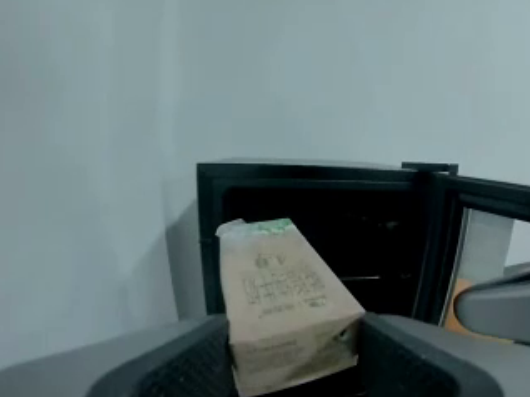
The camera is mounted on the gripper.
**I'm curious how wide the carton is. [mm]**
approximately 52 millimeters

**depth from camera for the carton
[mm]**
approximately 98 millimeters

